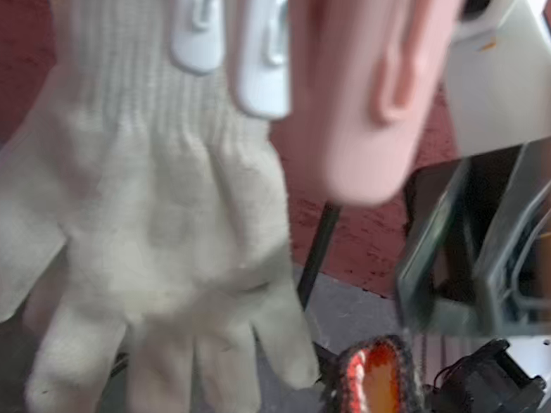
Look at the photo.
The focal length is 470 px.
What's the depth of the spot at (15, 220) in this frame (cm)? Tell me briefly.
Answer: The spot at (15, 220) appears at a camera distance of 21.9 cm.
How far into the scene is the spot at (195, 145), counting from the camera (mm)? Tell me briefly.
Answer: The spot at (195, 145) is at a depth of 209 mm.
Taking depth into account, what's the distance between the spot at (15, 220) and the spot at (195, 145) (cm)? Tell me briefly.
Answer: The straight-line distance between the spot at (15, 220) and the spot at (195, 145) is 7.3 cm.
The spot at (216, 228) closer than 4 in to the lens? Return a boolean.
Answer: False
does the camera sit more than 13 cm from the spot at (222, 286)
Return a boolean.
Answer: True
